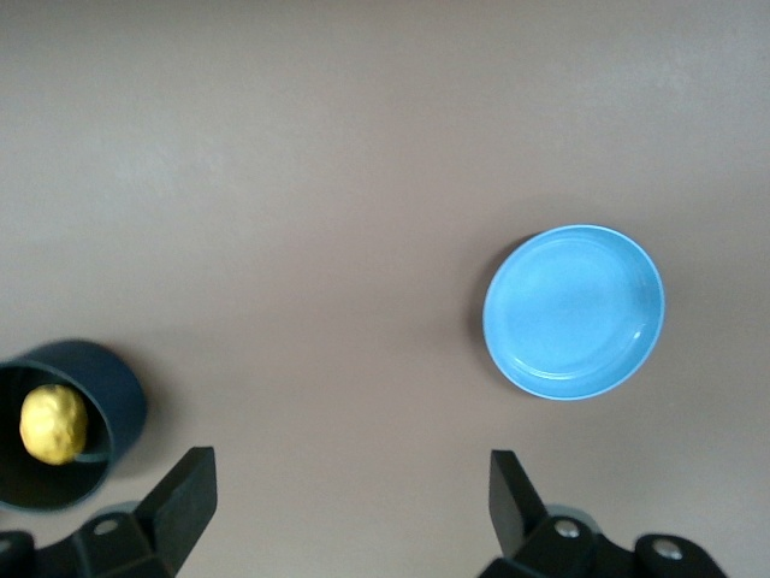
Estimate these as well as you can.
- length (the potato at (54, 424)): 9 cm
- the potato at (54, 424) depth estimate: 49 cm
